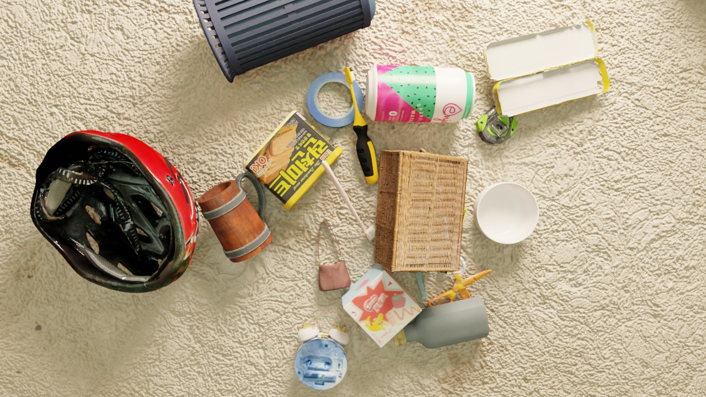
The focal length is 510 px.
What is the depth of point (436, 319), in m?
0.84
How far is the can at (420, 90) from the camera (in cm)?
81.5
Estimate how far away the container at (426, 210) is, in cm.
81.0
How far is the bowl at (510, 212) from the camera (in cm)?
85.6
